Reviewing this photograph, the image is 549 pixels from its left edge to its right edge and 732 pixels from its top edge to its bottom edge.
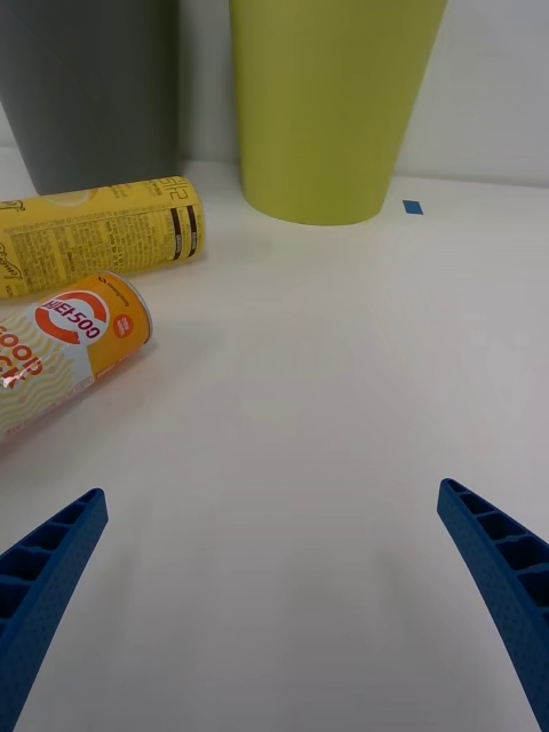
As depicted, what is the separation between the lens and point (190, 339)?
0.306 metres

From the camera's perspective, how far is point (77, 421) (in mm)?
246

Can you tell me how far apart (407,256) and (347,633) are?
331 millimetres

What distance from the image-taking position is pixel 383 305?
13.81 inches

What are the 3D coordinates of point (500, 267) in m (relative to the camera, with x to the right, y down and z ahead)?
(0.210, -0.092, 0.412)

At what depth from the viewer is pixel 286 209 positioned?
1.470 feet

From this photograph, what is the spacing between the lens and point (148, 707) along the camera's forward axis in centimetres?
15.4

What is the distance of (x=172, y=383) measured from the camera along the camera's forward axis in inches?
10.73

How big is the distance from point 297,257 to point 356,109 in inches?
5.16

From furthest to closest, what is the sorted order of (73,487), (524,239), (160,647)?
(524,239) > (73,487) > (160,647)

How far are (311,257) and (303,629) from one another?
0.304 metres

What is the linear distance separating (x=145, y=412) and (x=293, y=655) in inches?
5.66

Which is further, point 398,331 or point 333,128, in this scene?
point 333,128

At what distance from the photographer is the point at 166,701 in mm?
155

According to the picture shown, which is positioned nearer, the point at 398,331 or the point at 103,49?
the point at 398,331

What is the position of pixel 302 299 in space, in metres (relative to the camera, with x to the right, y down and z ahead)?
(0.023, -0.053, 0.351)

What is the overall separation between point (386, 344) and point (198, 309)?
0.138 m

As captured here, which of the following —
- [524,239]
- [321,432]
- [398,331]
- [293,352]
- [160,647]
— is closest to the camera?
[160,647]

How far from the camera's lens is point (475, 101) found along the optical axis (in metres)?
0.520

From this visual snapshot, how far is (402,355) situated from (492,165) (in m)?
0.413

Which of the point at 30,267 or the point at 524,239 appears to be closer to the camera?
the point at 30,267

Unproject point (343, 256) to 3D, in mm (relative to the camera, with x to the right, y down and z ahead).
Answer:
(64, -100, 407)

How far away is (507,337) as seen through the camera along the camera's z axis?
12.97 inches
